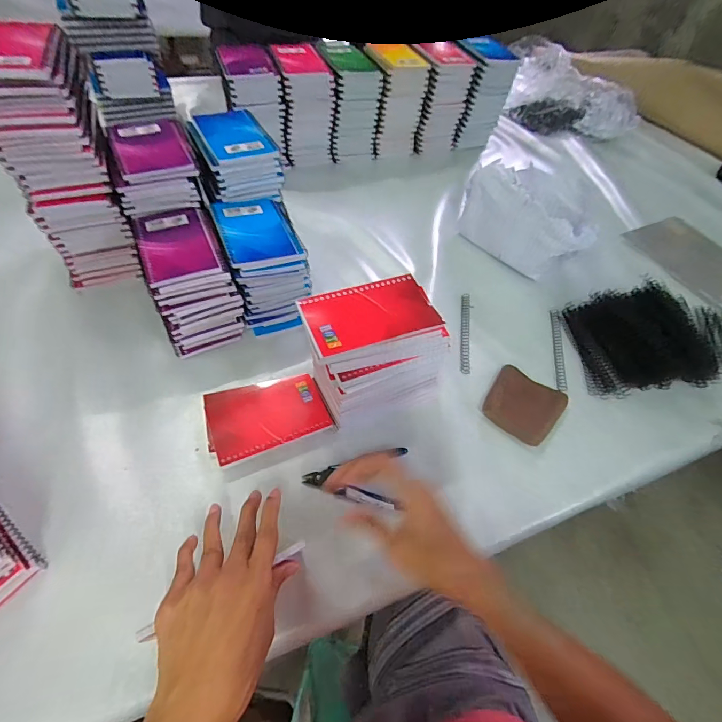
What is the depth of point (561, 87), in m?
0.913
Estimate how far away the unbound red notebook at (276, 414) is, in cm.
46.8
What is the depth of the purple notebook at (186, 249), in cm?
48.9
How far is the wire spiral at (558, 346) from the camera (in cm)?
57.8
